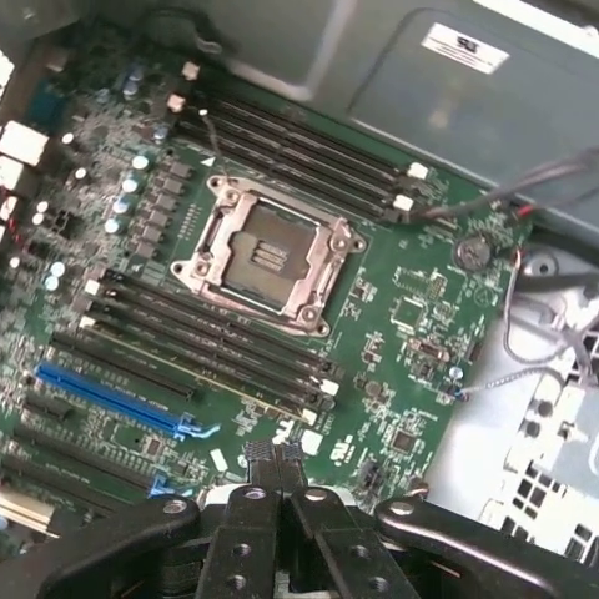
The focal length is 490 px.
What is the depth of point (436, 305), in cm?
30.4
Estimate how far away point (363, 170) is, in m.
0.297
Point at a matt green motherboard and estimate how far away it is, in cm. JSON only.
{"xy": [220, 283], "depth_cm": 29.4}
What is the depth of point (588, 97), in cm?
19.0
